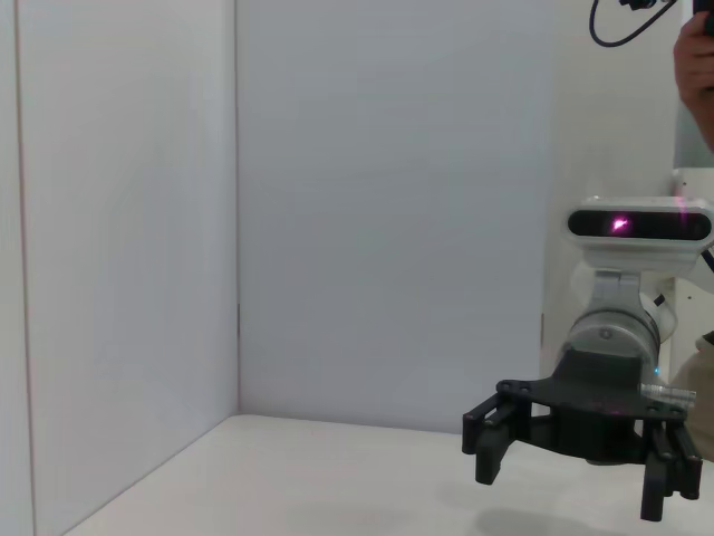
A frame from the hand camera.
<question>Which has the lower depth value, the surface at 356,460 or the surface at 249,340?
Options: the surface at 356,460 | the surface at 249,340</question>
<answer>the surface at 356,460</answer>
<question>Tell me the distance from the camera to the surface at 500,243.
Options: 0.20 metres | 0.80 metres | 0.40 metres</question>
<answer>0.80 metres</answer>
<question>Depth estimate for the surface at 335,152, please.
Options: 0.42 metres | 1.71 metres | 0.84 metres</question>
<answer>0.84 metres</answer>
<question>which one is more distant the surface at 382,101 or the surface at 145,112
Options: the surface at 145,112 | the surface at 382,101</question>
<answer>the surface at 382,101</answer>
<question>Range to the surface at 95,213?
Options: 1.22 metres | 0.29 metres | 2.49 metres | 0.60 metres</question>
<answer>0.60 metres</answer>
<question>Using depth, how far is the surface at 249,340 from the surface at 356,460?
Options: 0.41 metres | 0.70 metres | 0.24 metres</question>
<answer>0.24 metres</answer>
